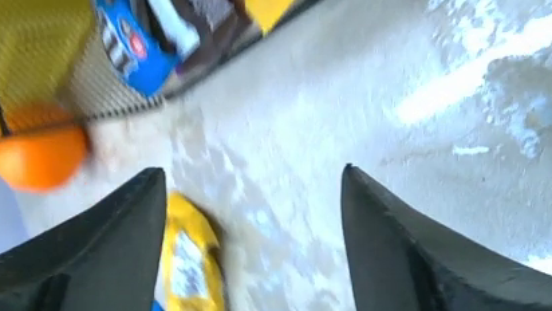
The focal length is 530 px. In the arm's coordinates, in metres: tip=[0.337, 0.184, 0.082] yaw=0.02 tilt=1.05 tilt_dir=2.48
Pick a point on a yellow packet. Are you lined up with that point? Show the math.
Yellow packet: at (189, 268)
Spot straight below the gripper: (407, 131)
Error right in the image: about -0.124 m
Error up in the image: about -0.114 m
Image right, in the arm's axes = (cos(yaw), sin(yaw)) = (cos(0.02), sin(0.02)) = (1.000, 0.020)
Image up, in the arm's axes = (-sin(yaw), cos(yaw)) = (-0.020, 1.000)
Move = error right * image right + error up * image up = -0.124 * (1.000, 0.020) + (-0.114) * (-0.020, 1.000) = (-0.122, -0.116) m
New position = tip + move = (0.337, 0.184) + (-0.122, -0.116) = (0.215, 0.068) m
Length of the move = sqrt((-0.122)^2 + (-0.116)^2) = 0.168 m
Lined up (within 0.02 m)? 0.168 >= 0.02, so no
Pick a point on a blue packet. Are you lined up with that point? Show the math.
Blue packet: at (142, 63)
Spot straight below the gripper: (407, 131)
Error right in the image: about -0.142 m
Error up in the image: about 0.005 m
Image right, in the arm's axes = (cos(yaw), sin(yaw)) = (cos(0.02), sin(0.02)) = (1.000, 0.020)
Image up, in the arm's axes = (-sin(yaw), cos(yaw)) = (-0.020, 1.000)
Move = error right * image right + error up * image up = -0.142 * (1.000, 0.020) + 0.005 * (-0.020, 1.000) = (-0.142, 0.002) m
New position = tip + move = (0.337, 0.184) + (-0.142, 0.002) = (0.195, 0.186) m
Length of the move = sqrt((-0.142)^2 + 0.002^2) = 0.142 m
Lined up (within 0.02 m)? 0.142 >= 0.02, so no
